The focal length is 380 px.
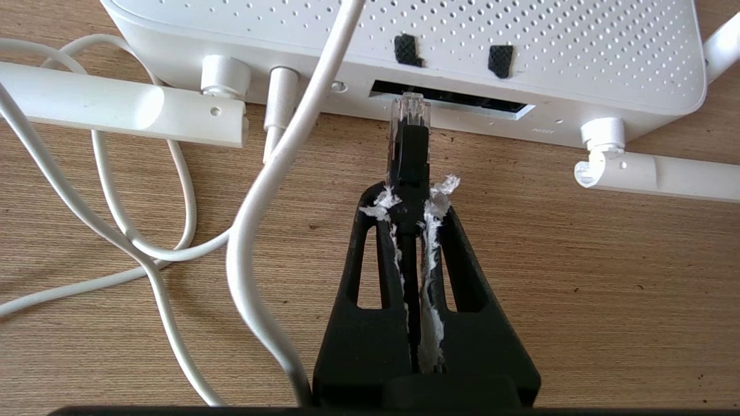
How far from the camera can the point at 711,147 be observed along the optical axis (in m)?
0.187

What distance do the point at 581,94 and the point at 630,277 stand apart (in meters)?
0.087

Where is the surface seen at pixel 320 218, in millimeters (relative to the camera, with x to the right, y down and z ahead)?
(-19, 2, 141)

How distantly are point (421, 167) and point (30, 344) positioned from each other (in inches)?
5.24

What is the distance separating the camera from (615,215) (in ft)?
0.550

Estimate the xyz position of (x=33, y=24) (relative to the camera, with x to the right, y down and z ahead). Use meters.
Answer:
(-0.123, -0.069, 0.135)

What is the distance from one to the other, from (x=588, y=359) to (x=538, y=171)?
80 millimetres

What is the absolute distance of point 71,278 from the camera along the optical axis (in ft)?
0.397

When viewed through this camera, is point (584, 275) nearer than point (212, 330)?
No

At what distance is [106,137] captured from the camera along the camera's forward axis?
132 mm

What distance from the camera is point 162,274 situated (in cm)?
12.7

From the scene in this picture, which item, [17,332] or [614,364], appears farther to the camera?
[614,364]

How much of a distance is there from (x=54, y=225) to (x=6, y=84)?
0.147 feet

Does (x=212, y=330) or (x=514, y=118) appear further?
(x=514, y=118)

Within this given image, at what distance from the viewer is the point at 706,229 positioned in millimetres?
175

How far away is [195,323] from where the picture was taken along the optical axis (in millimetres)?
126

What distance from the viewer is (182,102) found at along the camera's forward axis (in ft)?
0.363

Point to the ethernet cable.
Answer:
(410, 156)
